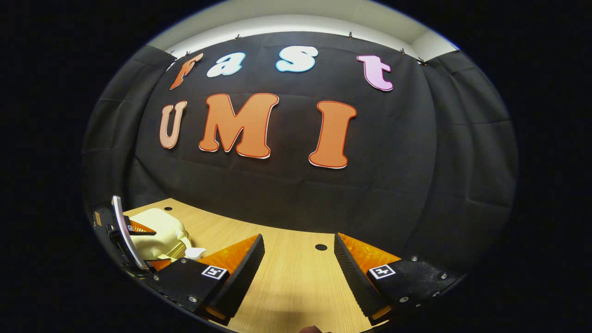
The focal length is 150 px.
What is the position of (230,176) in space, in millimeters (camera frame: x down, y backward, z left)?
(28, -625, 308)

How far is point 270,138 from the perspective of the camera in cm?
58.2

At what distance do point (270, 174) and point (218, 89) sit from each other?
55.0cm

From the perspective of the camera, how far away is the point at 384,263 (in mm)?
74

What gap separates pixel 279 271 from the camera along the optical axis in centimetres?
38.1

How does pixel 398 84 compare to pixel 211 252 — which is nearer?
pixel 211 252

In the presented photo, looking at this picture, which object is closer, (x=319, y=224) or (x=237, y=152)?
(x=237, y=152)

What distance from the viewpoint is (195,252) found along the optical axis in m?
0.204

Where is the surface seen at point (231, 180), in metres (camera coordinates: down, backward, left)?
(0.050, -0.629, 0.303)

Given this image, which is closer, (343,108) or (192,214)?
(343,108)

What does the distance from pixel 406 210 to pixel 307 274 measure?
0.607 meters

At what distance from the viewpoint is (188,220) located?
0.547 meters

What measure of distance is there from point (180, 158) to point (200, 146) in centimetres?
17.2

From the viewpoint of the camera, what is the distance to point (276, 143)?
58.6 cm

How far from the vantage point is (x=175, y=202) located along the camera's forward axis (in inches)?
26.53

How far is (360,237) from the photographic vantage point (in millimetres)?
667

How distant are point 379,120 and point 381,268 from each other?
25.62 inches

